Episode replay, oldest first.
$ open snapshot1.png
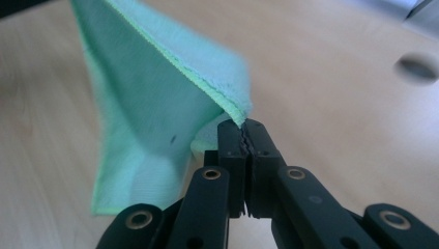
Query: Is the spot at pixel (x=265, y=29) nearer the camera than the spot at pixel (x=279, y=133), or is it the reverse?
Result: The spot at pixel (x=279, y=133) sits closer.
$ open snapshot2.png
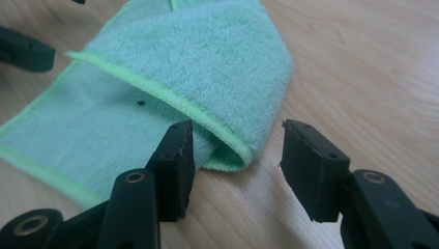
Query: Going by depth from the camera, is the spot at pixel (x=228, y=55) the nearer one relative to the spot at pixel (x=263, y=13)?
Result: Yes.
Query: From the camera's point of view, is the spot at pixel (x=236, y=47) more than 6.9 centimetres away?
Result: Yes.
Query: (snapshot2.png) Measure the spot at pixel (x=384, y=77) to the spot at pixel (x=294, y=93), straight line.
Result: Roughly 6.2 centimetres.
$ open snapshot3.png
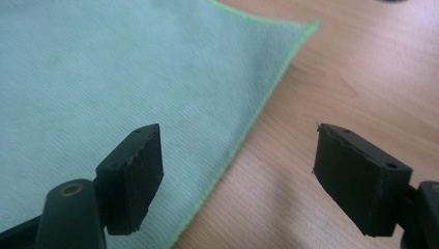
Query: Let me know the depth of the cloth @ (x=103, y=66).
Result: Maybe 16.4 centimetres.
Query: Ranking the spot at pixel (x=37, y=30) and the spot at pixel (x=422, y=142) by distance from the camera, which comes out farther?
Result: The spot at pixel (x=37, y=30) is the farther one.
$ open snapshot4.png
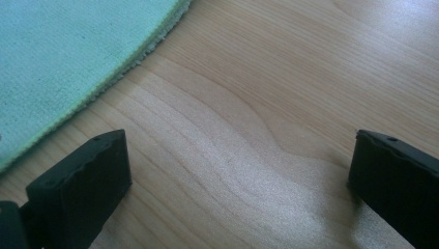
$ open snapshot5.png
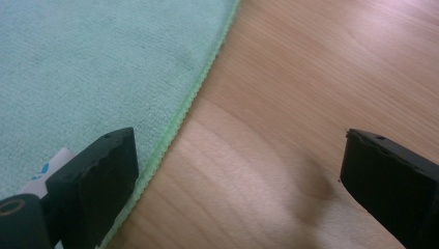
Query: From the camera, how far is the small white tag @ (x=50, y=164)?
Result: 8.2 centimetres or so.
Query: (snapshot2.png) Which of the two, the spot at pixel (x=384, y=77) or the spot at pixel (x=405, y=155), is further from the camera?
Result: The spot at pixel (x=384, y=77) sits farther back.
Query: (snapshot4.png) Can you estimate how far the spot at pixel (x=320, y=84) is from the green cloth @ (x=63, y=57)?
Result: I'd say 14.3 centimetres.
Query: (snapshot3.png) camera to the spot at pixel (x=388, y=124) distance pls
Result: Maybe 14.4 centimetres.
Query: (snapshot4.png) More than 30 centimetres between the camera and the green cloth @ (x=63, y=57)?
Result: No.
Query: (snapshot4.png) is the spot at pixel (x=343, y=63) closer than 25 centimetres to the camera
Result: Yes.
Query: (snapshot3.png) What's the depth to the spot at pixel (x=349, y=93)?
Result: I'd say 15.5 centimetres.
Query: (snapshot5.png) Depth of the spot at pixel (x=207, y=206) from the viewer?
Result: That's 9.7 centimetres.
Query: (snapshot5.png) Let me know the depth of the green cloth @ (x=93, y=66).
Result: Its depth is about 11.6 centimetres.
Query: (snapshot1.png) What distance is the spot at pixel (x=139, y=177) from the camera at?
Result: Close to 23.3 centimetres.
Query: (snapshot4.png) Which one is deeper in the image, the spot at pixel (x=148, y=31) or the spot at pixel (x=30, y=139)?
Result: The spot at pixel (x=148, y=31) sits farther back.
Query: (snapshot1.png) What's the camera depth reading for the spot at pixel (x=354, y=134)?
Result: It's 24.5 centimetres away.
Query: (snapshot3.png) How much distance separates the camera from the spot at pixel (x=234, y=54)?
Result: About 17.0 centimetres from the camera.
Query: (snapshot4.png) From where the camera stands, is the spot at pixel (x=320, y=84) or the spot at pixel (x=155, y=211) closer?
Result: The spot at pixel (x=155, y=211) is nearer the lens.
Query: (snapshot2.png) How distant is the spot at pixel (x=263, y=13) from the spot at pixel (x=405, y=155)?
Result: Just about 12.8 centimetres.
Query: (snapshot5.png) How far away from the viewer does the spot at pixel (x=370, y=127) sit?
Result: Roughly 11.9 centimetres from the viewpoint.
